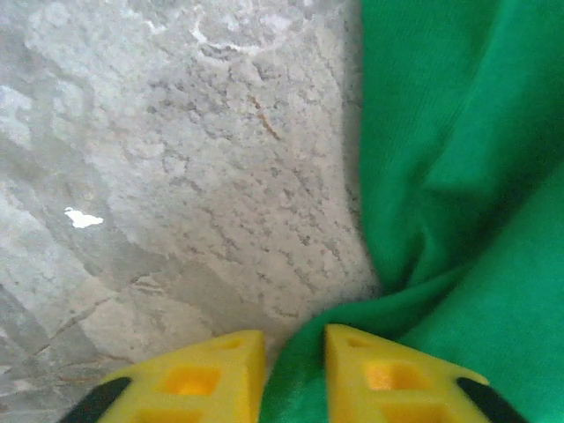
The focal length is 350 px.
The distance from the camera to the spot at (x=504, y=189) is 8.1 centimeters.
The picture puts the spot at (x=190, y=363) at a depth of 7.0 centimeters.
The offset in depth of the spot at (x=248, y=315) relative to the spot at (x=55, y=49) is 2.2 centimeters.
